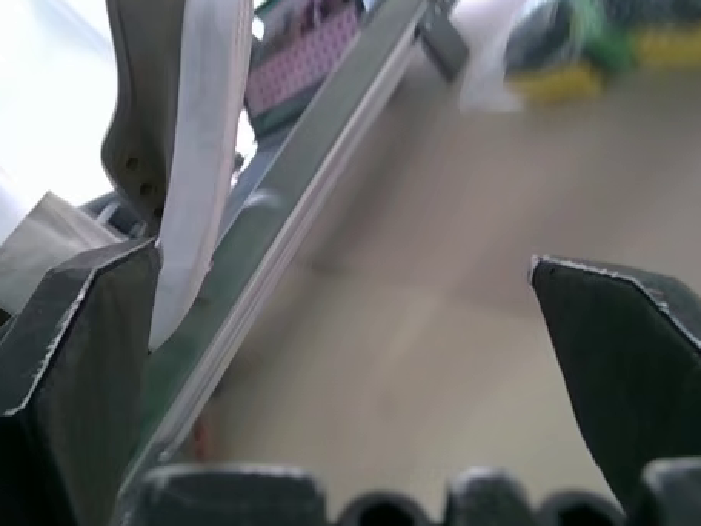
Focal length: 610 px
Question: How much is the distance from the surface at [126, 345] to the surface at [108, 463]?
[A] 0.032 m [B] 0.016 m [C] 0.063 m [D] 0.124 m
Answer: B

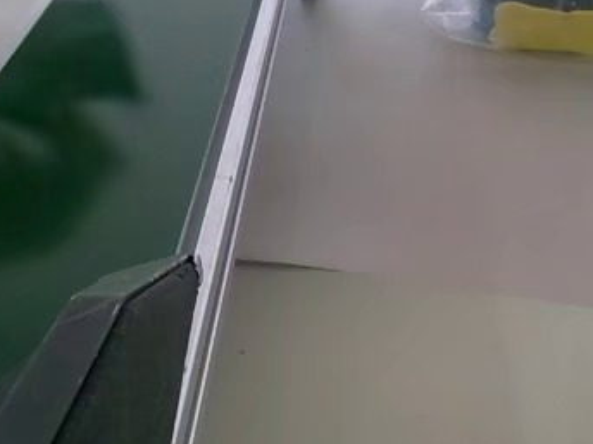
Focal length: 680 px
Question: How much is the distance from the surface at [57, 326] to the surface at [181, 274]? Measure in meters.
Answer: 0.025 m

